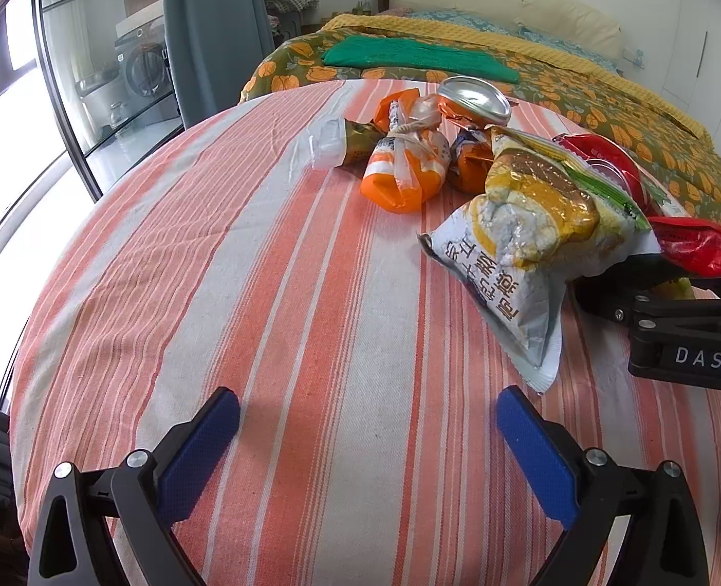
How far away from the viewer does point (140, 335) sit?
5.01 inches

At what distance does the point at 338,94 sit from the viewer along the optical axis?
323 mm

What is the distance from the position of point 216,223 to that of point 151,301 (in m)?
0.062

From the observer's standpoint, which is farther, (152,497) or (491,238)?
(491,238)

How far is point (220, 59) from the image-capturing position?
1.151 m

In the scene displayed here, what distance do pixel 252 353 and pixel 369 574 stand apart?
9.6 cm

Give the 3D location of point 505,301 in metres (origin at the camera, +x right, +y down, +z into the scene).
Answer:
(0.056, 0.003, 0.112)

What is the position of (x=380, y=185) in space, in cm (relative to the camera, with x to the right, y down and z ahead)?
(1.0, -5.6, 15.7)

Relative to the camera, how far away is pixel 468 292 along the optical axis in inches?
5.47

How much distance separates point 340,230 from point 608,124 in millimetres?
530

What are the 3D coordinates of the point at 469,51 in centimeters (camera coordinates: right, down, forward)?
(24.8, -57.0, 54.3)

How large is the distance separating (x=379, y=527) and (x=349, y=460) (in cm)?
2.6

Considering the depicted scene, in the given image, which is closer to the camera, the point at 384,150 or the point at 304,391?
the point at 304,391

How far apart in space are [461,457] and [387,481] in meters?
0.027

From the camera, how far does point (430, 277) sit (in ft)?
0.479

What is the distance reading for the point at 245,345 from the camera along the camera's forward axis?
125 millimetres

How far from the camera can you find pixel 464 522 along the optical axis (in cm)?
8.0

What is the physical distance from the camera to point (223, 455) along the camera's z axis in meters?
0.096

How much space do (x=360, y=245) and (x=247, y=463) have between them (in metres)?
0.113

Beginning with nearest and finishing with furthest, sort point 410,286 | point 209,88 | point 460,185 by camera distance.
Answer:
point 410,286
point 460,185
point 209,88

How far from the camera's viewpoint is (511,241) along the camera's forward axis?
10.1 cm

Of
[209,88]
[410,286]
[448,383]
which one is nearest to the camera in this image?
[448,383]

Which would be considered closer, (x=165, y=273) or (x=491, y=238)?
(x=491, y=238)
